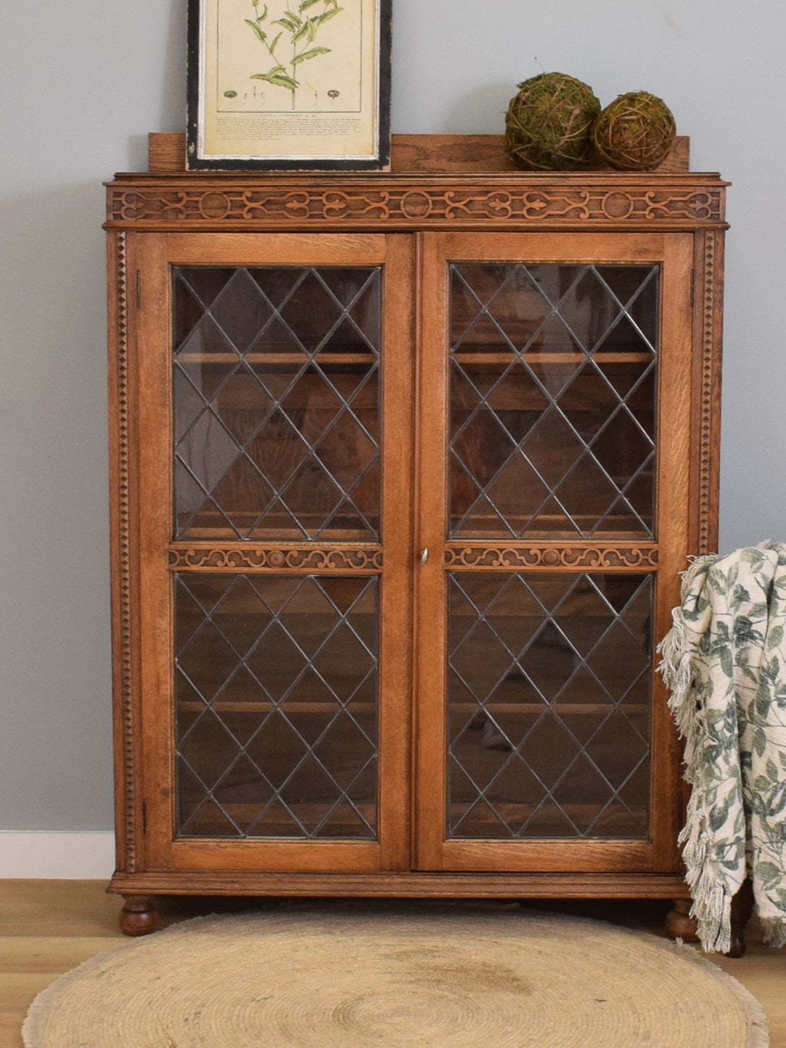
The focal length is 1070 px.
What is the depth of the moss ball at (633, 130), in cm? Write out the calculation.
Opposite edges: (591, 131), (676, 130)
True size ≈ 16.5 cm
Apparent size = √((676 − 591)² + (131 − 130)²) = 85 px
Distance from the camera = focal length × true size / apparent size = 1070 × 16.5 / 85 = 207.7 cm
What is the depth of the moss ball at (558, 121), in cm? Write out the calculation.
Opposite edges: (553, 72), (553, 170)
True size ≈ 19.7 cm
Apparent size = 170 − 72 = 98 px
Distance from the camera = focal length × true size / apparent size = 1070 × 19.7 / 98 = 215.1 cm
